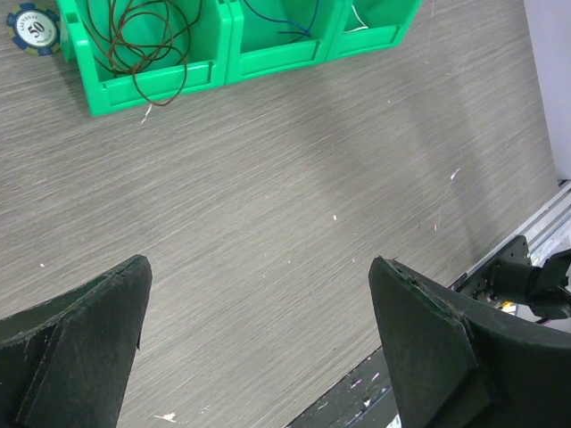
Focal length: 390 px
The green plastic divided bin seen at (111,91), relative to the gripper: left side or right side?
left
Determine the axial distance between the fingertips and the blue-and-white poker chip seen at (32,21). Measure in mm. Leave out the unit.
234
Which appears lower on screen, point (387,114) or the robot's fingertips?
the robot's fingertips
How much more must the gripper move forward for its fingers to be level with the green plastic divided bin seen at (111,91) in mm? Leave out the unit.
183
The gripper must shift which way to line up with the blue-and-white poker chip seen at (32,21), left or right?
left
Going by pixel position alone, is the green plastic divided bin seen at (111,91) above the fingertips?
yes
